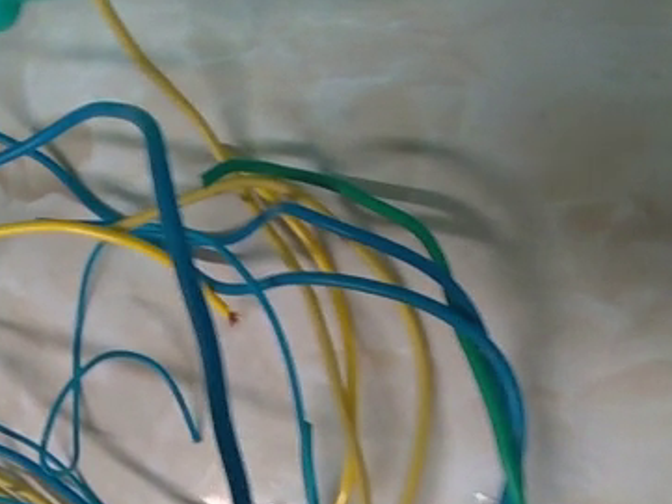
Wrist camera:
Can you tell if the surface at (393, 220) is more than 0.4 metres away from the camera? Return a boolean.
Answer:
False
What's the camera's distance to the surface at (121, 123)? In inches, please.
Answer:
8.0 inches
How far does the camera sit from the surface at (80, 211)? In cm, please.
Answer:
21.1 centimetres
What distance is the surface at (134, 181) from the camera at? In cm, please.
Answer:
20.3 centimetres
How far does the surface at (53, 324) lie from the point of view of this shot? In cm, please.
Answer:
21.5 centimetres
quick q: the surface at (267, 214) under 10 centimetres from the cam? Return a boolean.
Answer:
False
